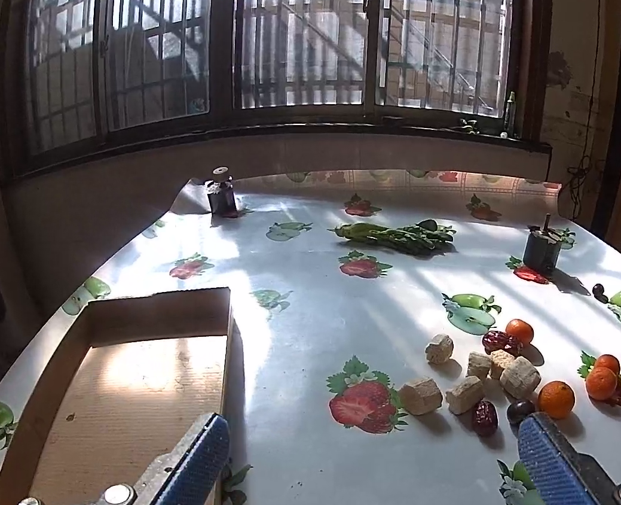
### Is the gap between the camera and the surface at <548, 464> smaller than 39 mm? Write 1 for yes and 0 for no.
0

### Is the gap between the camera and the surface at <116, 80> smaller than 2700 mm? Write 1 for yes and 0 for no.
1

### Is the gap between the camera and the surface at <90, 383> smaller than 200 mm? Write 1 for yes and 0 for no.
0

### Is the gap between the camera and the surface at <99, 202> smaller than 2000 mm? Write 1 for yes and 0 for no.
1

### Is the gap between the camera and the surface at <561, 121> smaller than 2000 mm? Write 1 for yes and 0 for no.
1

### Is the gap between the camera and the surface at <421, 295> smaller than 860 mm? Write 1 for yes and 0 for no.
1

